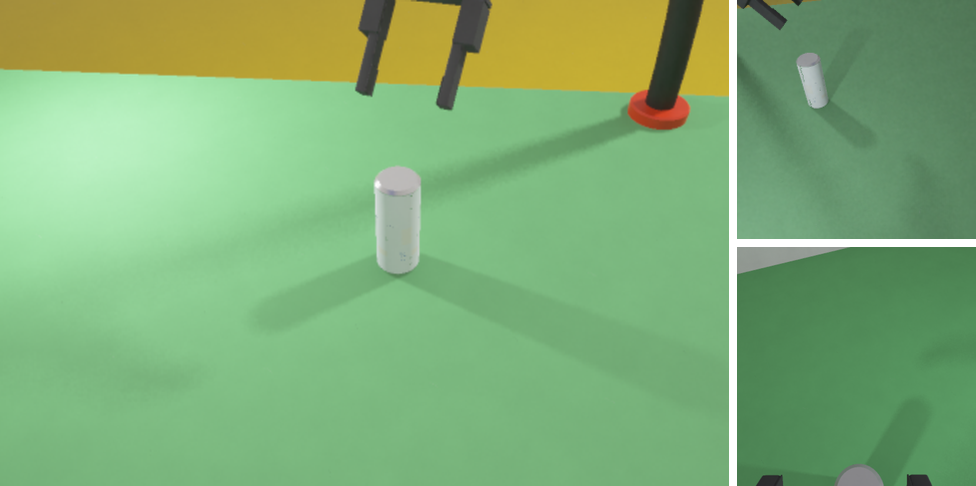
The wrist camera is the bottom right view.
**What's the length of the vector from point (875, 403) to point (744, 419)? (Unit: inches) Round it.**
10 in

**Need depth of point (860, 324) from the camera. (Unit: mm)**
550 mm

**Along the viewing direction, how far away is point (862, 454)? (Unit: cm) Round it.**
38 cm

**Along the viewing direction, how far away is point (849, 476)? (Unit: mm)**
236 mm

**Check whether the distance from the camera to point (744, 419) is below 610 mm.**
Yes

